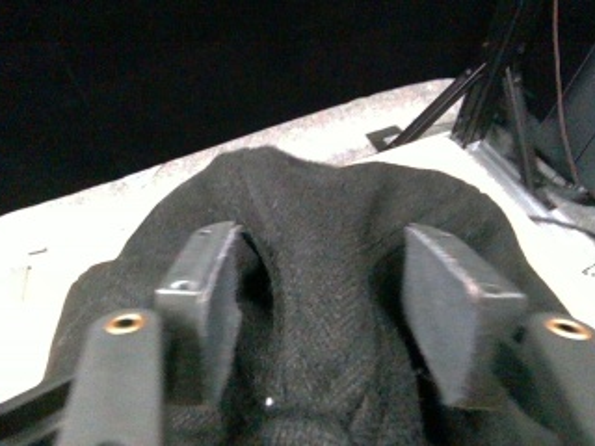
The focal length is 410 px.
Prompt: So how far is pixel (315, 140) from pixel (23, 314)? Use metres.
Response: 1.026 m

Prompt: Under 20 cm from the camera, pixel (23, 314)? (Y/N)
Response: N

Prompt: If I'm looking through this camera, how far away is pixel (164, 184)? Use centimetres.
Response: 116.1 cm

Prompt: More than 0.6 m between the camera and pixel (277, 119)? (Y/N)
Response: Y

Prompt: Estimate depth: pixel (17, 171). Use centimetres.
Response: 99.1 cm

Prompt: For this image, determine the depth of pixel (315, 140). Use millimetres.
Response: 1289 mm

